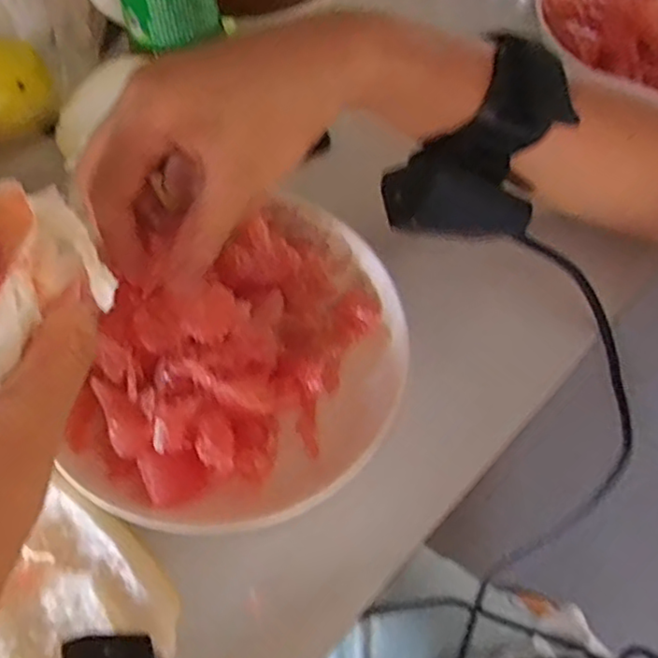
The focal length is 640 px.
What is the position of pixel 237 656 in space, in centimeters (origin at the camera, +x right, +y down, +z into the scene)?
(-3.8, 13.3, 26.9)

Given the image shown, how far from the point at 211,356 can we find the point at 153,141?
0.343 feet

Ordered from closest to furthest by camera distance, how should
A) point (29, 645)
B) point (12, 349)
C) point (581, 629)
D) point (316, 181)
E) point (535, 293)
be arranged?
point (12, 349), point (29, 645), point (535, 293), point (316, 181), point (581, 629)

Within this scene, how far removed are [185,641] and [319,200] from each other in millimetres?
268

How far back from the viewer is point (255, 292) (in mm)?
310

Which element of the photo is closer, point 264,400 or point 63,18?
point 264,400

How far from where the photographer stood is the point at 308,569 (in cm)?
29.1

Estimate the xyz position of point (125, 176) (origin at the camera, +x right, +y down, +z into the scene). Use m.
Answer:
(-0.076, -0.057, 0.232)

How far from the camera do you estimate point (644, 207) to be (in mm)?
321

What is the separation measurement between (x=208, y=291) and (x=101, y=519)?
103 millimetres

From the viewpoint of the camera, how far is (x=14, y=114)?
0.360 metres

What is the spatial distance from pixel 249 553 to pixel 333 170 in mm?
238

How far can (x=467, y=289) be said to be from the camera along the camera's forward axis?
0.363 metres

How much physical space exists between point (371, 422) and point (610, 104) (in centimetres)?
17.7

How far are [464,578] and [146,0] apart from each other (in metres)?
0.511

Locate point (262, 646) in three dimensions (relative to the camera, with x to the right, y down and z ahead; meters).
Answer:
(-0.029, 0.131, 0.274)

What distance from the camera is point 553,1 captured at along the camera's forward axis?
435mm

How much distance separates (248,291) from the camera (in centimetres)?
30.8

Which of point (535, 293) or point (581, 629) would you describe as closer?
point (535, 293)

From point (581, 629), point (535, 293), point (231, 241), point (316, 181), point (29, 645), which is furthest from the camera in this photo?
point (581, 629)

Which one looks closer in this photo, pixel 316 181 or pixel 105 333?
pixel 105 333

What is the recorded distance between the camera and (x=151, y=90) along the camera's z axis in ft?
0.705

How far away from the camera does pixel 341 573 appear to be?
0.294 meters
